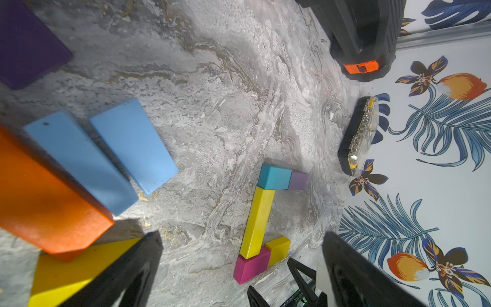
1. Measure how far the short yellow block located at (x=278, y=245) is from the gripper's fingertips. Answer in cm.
Distance is 22.1 centimetres.
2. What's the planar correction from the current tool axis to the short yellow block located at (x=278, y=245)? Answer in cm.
Move 6.1 centimetres right and 17.6 centimetres down.
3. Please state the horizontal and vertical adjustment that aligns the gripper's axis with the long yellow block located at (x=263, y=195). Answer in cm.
It's 2.9 centimetres right and 6.9 centimetres down in the gripper's frame.
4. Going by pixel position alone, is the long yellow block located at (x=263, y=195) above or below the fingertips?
In the picture, the long yellow block located at (x=263, y=195) is above the fingertips.
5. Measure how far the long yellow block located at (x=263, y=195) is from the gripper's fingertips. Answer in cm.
Distance is 13.5 centimetres.
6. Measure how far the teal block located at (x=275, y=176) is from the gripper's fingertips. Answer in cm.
Distance is 14.9 centimetres.
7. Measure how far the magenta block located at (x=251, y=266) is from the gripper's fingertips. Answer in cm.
Distance is 17.6 centimetres.
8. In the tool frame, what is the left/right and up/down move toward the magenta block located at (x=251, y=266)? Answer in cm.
The alignment correction needed for the magenta block located at (x=251, y=266) in the gripper's own frame is 1.3 centimetres right and 15.7 centimetres down.
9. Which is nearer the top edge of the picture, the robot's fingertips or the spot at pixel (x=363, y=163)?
The spot at pixel (x=363, y=163) is closer to the top edge than the robot's fingertips.
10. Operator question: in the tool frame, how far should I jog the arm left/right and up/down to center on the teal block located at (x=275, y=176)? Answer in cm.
Aligning the claw with the teal block located at (x=275, y=176) in the gripper frame takes 4.6 centimetres right and 5.4 centimetres down.
